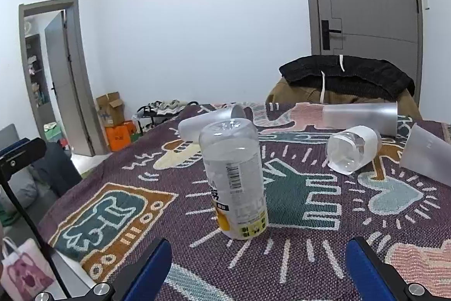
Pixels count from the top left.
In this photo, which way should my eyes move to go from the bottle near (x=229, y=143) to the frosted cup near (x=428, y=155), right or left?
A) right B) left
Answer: A)
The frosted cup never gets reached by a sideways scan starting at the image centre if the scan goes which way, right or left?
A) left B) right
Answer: A)
